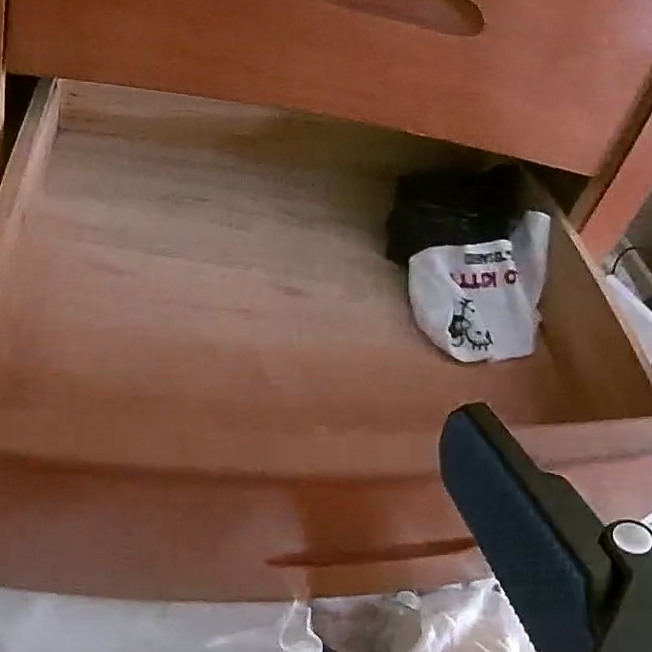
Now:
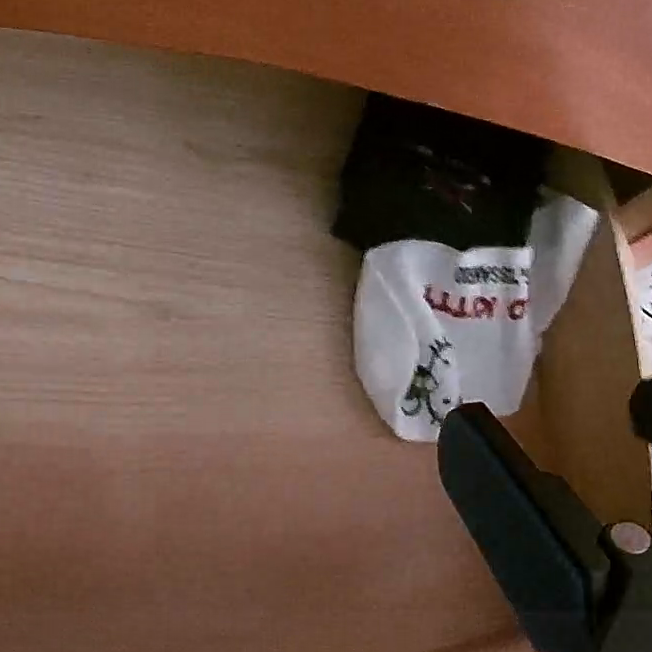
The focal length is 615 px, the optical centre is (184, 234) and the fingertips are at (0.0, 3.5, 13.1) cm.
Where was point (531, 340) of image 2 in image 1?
[527, 299]
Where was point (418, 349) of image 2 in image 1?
[452, 305]
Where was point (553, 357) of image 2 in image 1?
[549, 316]
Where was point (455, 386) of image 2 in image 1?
[482, 325]
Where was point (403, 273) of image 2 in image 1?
[434, 264]
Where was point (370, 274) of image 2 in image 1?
[414, 268]
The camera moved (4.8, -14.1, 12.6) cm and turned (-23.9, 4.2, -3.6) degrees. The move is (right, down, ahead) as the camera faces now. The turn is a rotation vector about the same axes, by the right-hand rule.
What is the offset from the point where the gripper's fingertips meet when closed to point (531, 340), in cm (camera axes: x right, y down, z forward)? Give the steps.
Same point in image 1: (527, 299)
Lens distortion: large, but it mostly cancels out here
Without the rotation = (527, 299) rotated by (23.9, -4.2, 3.6) degrees = (484, 59)
Disparity in y = 59 - 340 = -281 px
Pixels from centre = 59 - 234 = -175 px
Depth = (focal length · move down - pixels from centre · move ahead) / disparity = (615 · (-14.1) - (-175) · 12.6) / (-281) = (-8671.5 - (-2205)) / (-281) = -6466.5 / (-281) = 23.0 cm
Right of the camera ≈ 14.9 cm
Down from the camera ≈ 4.5 cm
Offset = (right, down, depth) - fingertips = (14.9, 4.5, 23.0) - (0.0, 3.5, 13.1) = (14.9, 1.0, 9.9) cm
If I closed now, would that point be between the fingertips? no
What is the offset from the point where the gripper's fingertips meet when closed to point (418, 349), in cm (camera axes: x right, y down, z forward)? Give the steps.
Same point in image 1: (452, 305)
Lens distortion: large, but it mostly cancels out here
Without the rotation = (452, 305) rotated by (23.9, -4.2, 3.6) degrees = (411, 60)
Disparity in y = 60 - 349 = -289 px
Pixels from centre = 60 - 234 = -174 px
Depth = (focal length · move down - pixels from centre · move ahead) / disparity = (615 · (-14.1) - (-174) · 12.6) / (-289) = (-8671.5 - (-2192.4)) / (-289) = -6479.1 / (-289) = 22.4 cm
Right of the camera ≈ 9.1 cm
Down from the camera ≈ 4.5 cm
Offset = (right, down, depth) - fingertips = (9.1, 4.5, 22.4) - (0.0, 3.5, 13.1) = (9.1, 1.0, 9.3) cm
If I closed now, would that point be between the fingertips? no
